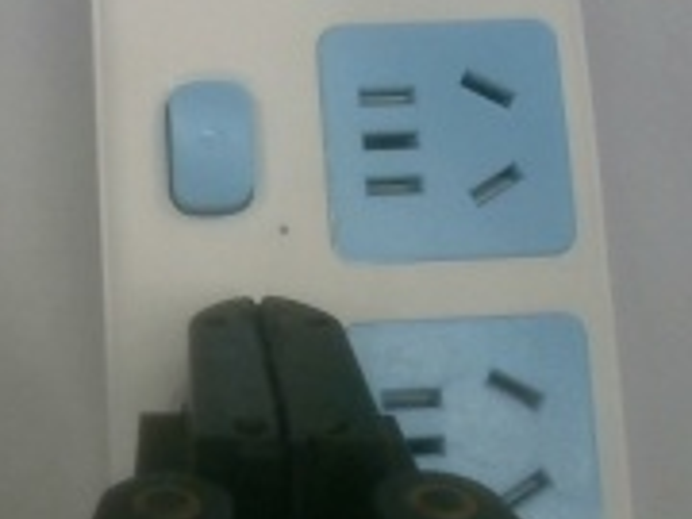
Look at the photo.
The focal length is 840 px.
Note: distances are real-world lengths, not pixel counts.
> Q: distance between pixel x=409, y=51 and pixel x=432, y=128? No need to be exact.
12 mm
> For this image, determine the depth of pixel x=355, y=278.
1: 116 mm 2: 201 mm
1
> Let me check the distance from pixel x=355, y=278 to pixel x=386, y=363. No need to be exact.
12 mm
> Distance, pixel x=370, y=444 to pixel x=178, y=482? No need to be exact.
18 mm
